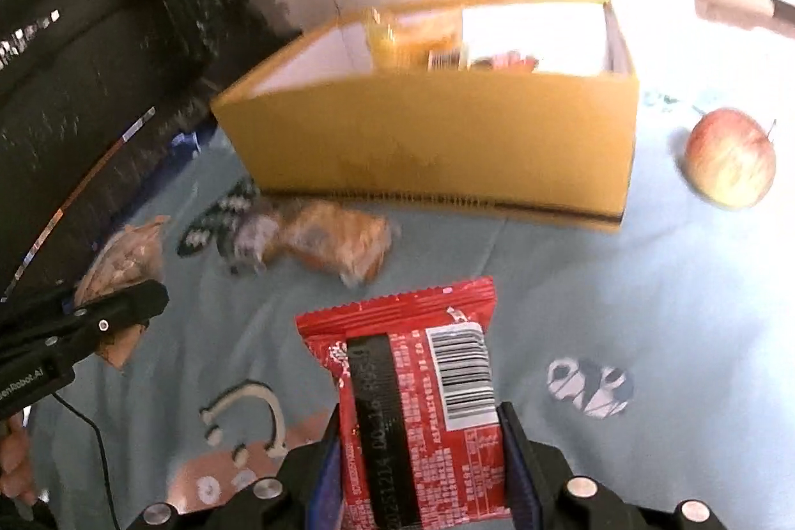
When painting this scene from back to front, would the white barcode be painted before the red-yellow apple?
no

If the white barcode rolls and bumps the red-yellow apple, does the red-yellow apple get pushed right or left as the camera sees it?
right

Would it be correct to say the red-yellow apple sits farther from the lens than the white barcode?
yes

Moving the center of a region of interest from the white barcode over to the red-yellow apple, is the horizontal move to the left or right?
right

